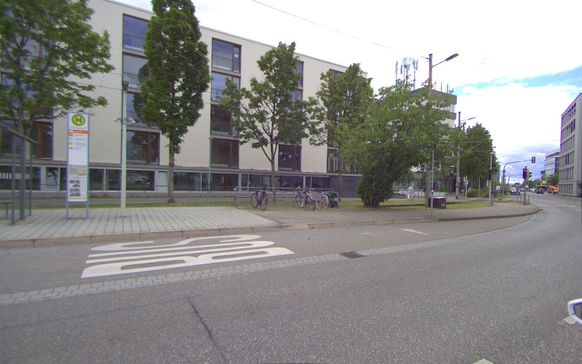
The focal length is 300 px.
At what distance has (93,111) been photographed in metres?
20.9

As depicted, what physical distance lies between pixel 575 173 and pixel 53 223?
279 feet

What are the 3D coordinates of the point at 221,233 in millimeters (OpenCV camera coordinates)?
(-1950, 1297, 8125)

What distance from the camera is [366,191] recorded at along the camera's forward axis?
53.2 feet

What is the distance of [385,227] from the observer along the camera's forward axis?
33.7ft

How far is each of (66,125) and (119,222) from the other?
3.36m

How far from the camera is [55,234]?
652cm

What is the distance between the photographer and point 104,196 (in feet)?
63.4

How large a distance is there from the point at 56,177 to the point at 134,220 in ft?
48.5

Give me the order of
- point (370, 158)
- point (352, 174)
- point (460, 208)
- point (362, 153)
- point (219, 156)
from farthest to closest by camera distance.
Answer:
point (352, 174) → point (219, 156) → point (460, 208) → point (362, 153) → point (370, 158)

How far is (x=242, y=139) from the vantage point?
846 inches

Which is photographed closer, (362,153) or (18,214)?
(18,214)

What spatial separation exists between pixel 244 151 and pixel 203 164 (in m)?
3.81

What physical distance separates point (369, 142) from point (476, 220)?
584 centimetres

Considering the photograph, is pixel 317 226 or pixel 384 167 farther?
pixel 384 167

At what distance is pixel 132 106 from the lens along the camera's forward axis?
24522 mm

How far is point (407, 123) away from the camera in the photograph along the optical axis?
14387 millimetres

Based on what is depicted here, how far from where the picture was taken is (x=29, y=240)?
6284 millimetres

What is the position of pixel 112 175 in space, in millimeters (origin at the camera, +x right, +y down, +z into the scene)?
(-12534, -579, 20692)

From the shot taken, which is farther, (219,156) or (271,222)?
(219,156)

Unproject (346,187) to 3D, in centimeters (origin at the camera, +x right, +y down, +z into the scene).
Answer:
(552, 35, 3109)

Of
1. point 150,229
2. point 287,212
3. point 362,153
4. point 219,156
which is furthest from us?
point 219,156

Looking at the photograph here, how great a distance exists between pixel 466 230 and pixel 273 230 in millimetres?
6907
